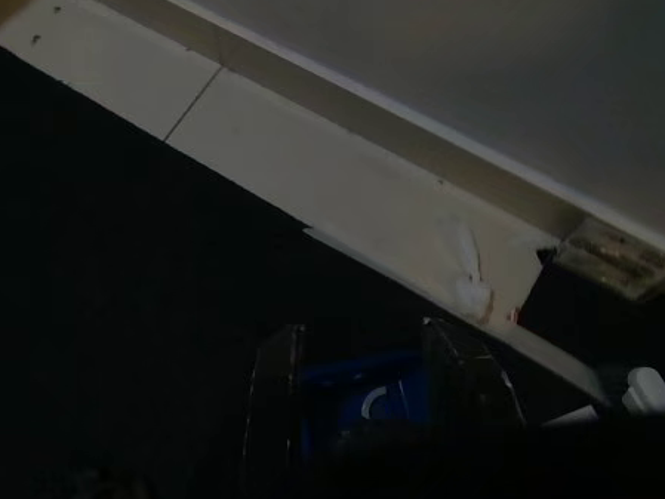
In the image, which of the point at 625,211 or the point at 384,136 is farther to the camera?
the point at 384,136

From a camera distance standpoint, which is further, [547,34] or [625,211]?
[625,211]

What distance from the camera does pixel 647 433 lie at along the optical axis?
0.089 metres

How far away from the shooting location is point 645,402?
2.078ft

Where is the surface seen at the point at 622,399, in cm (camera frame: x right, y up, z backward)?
(32.4, -16.7, -68.0)

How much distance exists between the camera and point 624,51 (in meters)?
0.509

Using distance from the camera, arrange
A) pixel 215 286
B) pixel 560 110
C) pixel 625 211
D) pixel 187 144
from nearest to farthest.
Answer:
pixel 560 110, pixel 625 211, pixel 215 286, pixel 187 144

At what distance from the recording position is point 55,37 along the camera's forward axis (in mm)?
875

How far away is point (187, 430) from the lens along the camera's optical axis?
0.688 m

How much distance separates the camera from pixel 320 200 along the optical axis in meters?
0.794

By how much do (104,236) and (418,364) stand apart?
42.5 cm

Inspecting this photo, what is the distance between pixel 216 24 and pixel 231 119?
124 millimetres

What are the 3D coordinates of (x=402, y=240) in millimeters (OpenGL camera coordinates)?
(89, 11, -777)

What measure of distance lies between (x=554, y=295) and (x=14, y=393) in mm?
661

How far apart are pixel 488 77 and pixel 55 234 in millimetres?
557

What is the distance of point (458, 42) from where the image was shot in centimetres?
60.0

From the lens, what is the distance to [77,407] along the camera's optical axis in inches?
27.37

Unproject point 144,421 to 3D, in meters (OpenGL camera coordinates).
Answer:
(-0.217, -0.198, -0.691)

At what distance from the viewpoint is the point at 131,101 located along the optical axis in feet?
2.760

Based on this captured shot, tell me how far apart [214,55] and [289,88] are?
128 millimetres

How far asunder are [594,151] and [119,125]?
60.1 centimetres

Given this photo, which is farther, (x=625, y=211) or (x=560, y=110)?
(x=625, y=211)

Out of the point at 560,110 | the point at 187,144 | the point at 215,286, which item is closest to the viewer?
the point at 560,110
